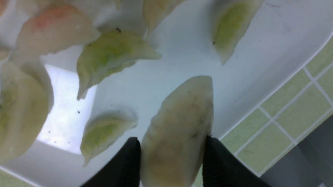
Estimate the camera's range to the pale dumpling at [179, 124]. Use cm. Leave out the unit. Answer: 11.4
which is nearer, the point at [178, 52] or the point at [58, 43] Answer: point at [58, 43]
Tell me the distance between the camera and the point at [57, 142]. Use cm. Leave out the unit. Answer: 17.0
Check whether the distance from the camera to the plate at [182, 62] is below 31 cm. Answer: yes
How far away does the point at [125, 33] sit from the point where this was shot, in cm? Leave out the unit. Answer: 14.3
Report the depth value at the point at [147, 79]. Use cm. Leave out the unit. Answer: 16.5
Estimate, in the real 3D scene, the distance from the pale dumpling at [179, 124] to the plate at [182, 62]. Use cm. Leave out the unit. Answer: 6.3
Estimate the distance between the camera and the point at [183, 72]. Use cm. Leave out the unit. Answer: 16.8
